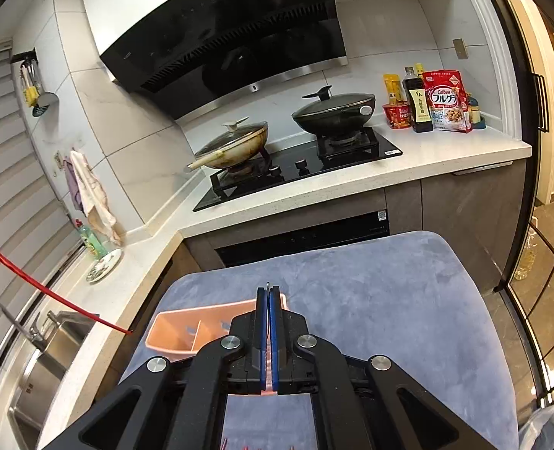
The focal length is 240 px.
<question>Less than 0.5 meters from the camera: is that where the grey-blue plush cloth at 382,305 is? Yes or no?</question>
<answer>Yes</answer>
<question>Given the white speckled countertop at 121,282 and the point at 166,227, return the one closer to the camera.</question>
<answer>The white speckled countertop at 121,282</answer>
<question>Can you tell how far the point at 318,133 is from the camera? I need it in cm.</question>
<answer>80.0 centimeters</answer>
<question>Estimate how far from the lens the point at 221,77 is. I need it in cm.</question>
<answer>88.8 centimeters</answer>
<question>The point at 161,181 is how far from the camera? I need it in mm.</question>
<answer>937 millimeters</answer>
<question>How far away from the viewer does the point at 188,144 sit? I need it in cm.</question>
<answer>120.0 centimeters</answer>
